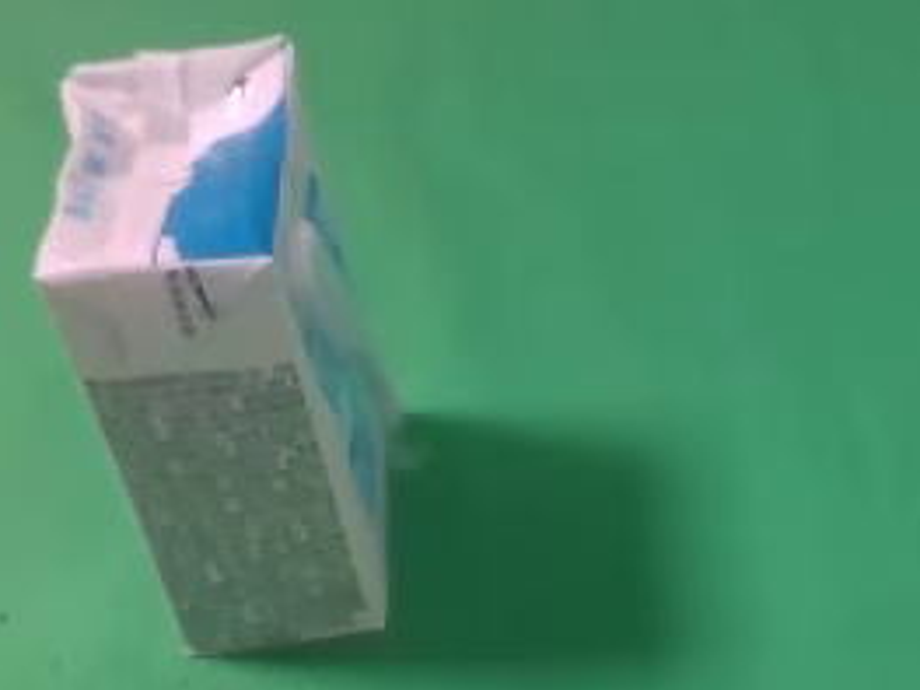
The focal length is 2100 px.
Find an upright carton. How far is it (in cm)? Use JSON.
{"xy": [225, 369], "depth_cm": 37.9}
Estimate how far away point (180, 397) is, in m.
0.383
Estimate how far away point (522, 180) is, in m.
0.538
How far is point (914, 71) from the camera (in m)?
0.563
